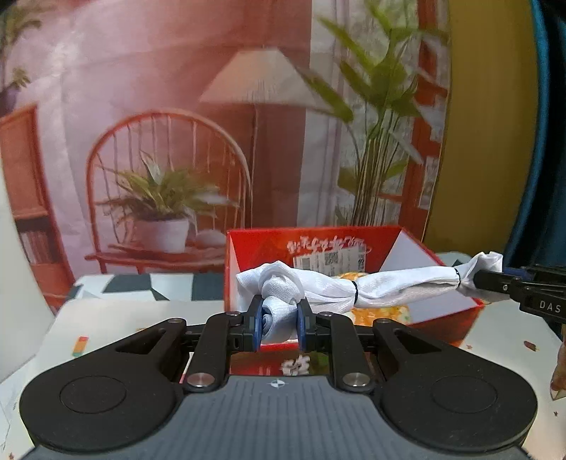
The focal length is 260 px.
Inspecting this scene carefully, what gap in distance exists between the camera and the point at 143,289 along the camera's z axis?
17.89 inches

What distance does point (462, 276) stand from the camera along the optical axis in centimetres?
18.9

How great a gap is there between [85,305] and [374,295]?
48.8 centimetres

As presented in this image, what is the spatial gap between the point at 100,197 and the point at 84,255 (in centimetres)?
19.0

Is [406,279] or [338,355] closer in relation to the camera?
[338,355]

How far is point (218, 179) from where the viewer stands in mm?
555

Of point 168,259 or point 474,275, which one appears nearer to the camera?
point 474,275

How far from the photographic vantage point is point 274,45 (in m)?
0.431

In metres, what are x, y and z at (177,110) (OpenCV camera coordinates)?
(-0.208, -0.262, 0.469)

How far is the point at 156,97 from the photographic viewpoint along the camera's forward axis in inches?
17.56

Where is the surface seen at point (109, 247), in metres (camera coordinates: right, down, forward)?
(-0.439, 0.023, 0.588)

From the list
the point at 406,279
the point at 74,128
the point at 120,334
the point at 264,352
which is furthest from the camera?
the point at 74,128

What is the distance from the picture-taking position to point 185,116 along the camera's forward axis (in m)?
0.478

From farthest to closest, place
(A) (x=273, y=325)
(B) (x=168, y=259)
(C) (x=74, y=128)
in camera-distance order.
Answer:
1. (B) (x=168, y=259)
2. (C) (x=74, y=128)
3. (A) (x=273, y=325)

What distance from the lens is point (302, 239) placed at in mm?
417

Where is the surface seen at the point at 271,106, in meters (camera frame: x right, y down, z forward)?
(-0.014, -0.271, 0.497)

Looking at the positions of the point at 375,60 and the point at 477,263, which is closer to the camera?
the point at 477,263

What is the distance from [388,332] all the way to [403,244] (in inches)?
15.10

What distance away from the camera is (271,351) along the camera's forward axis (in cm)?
20.8

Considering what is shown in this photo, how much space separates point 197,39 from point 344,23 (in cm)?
31.5

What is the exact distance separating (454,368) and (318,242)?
36.9 cm

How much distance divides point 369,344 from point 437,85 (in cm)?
69.8

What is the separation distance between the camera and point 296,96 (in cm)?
49.3
